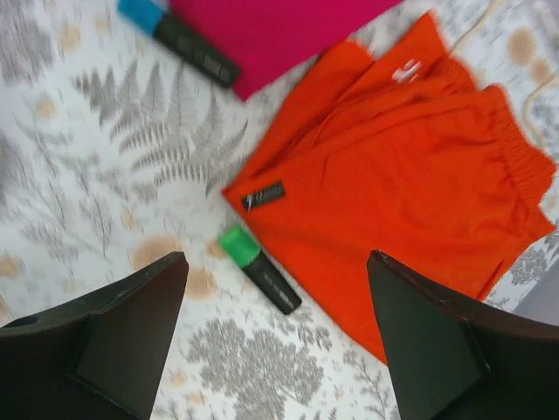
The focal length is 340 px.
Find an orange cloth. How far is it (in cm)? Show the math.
Pixel: (417, 170)
Endpoints: (296, 278), (497, 87)
Apparent size = √((497 - 296)² + (278 - 87)²) = 277 px
Real size ≈ 28.1 cm
Depth = focal length · real size / apparent size = 340 · 28.1 / 277 = 34.5 cm
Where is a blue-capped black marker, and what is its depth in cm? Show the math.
Pixel: (160, 24)
Endpoints: (170, 50), (187, 26)
Apparent size = √((187 - 170)² + (50 - 26)²) = 29 px
Real size ≈ 2.3 cm
Depth = focal length · real size / apparent size = 340 · 2.3 / 29 = 27.0 cm
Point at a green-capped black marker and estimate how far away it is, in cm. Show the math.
Pixel: (247, 254)
Endpoints: (250, 279), (271, 261)
Apparent size = √((271 - 250)² + (279 - 261)²) = 28 px
Real size ≈ 2.5 cm
Depth = focal length · real size / apparent size = 340 · 2.5 / 28 = 30.4 cm
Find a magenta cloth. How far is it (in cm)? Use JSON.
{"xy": [266, 35], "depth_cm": 28.8}
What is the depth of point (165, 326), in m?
0.120
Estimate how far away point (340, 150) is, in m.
0.308
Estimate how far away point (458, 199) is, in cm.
32.7
